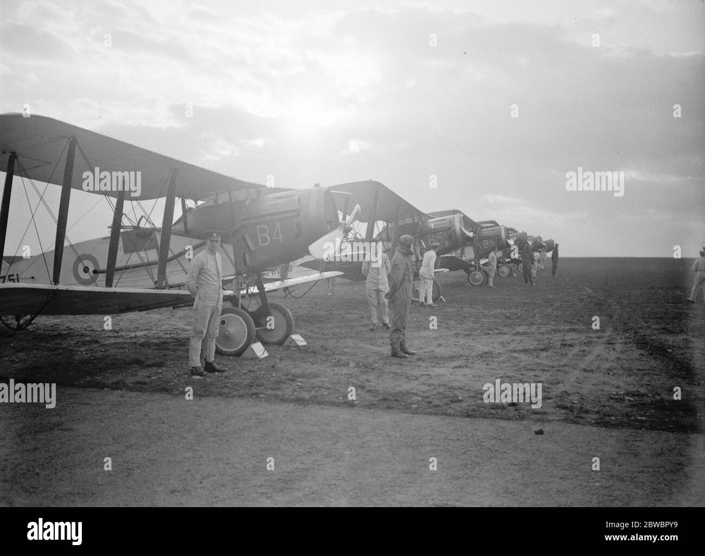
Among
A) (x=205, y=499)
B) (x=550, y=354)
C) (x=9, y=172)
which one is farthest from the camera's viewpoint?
(x=550, y=354)

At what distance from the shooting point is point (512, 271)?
113ft

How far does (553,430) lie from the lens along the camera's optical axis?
4.17 meters

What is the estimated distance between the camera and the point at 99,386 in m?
5.90

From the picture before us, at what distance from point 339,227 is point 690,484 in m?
6.12

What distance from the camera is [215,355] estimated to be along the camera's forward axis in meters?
7.58

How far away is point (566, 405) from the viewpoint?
499cm

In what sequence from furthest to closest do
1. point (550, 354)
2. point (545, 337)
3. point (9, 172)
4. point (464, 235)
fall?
point (464, 235), point (545, 337), point (550, 354), point (9, 172)

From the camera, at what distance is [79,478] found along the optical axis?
3236mm

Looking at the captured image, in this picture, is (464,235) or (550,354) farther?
(464,235)

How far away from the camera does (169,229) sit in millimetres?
7625

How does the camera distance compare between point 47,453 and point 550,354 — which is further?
point 550,354

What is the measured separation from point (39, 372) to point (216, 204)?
11.9 ft

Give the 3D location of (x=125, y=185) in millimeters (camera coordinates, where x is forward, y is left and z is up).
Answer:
(7945, 3516, 1421)

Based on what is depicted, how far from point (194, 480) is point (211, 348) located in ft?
11.7

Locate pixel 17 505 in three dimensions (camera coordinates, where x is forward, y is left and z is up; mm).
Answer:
(2926, 1909, -1292)

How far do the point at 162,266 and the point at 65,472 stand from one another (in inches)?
183

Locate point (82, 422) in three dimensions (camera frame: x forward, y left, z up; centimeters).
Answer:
(448, 236, -126)

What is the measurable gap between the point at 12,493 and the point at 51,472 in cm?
29

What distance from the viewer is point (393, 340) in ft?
25.5

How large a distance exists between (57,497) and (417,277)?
17.0 metres

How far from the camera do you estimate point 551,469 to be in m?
3.34

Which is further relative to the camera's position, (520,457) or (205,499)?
(520,457)
